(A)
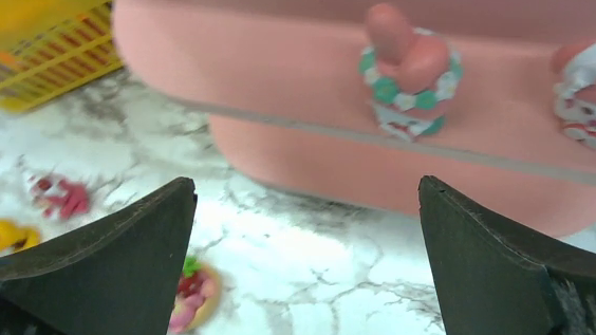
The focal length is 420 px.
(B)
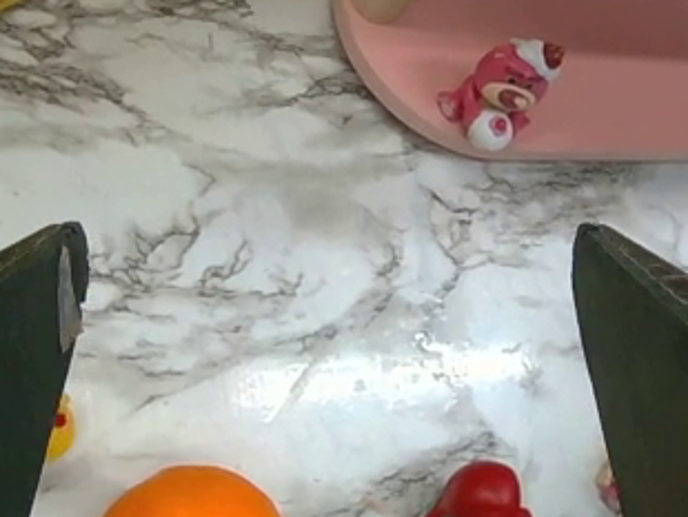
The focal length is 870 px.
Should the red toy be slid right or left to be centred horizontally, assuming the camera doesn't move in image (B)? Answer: left
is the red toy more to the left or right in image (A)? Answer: left
